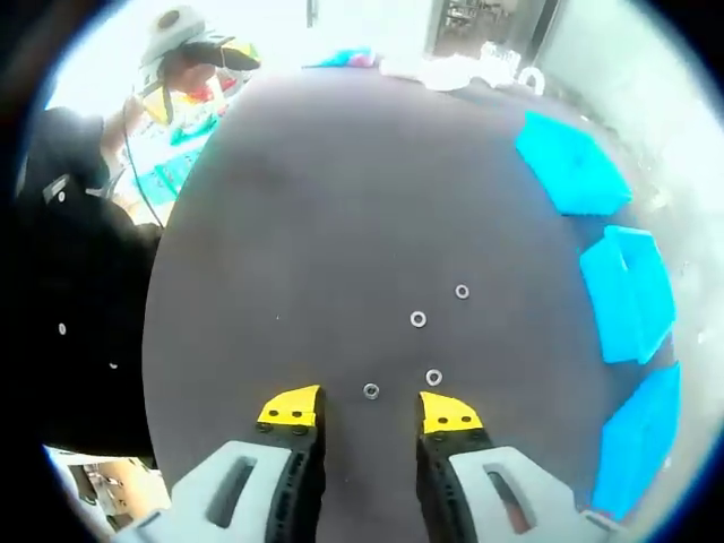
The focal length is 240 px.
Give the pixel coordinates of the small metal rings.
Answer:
(416, 319)

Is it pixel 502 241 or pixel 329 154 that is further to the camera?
pixel 329 154

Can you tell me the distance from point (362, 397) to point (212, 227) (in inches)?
6.78

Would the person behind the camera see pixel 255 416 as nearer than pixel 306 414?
No

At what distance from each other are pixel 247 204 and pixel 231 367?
0.13 m

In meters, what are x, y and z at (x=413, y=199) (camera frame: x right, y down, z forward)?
(0.030, -0.062, 0.180)

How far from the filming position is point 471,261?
0.535ft

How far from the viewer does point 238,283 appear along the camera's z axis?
14.7 centimetres

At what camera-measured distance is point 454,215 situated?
0.18 metres

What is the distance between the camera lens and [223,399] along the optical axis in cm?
11.8

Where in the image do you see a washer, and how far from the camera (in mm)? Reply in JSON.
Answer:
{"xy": [371, 391], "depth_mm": 129}

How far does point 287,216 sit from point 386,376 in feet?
0.43

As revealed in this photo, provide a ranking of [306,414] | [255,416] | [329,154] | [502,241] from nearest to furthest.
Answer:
[306,414] → [255,416] → [502,241] → [329,154]

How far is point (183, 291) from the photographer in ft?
0.46

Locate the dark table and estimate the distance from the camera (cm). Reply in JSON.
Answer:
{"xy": [283, 225], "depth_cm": 16.4}

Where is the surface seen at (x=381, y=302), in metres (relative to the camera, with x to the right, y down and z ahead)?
(0.004, 0.015, 0.149)

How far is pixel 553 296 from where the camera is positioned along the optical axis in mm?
158

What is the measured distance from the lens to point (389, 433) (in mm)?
120

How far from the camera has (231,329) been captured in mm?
135

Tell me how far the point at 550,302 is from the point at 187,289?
0.938 ft
